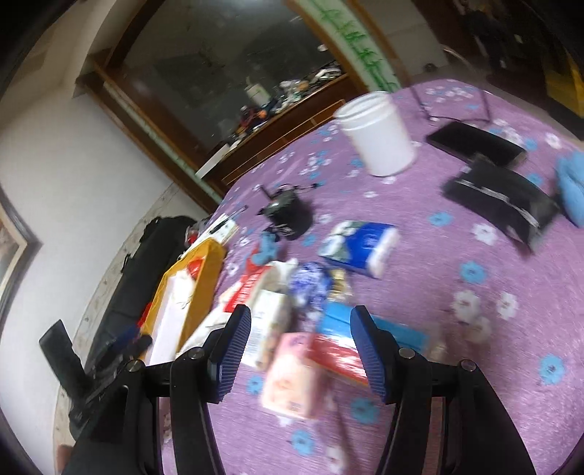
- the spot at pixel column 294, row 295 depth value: 0.22 m
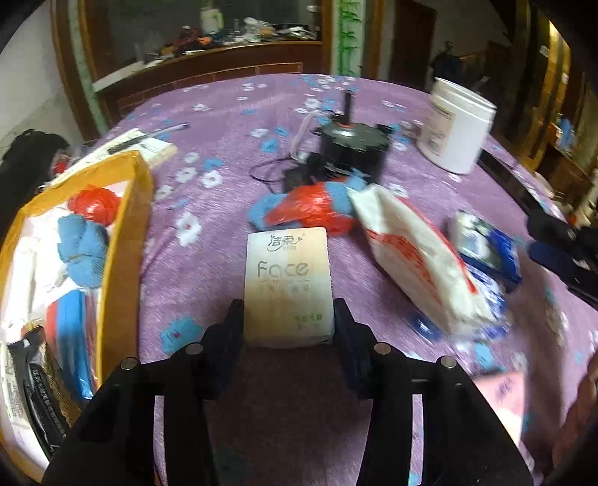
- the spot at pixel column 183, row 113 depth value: 0.34 m
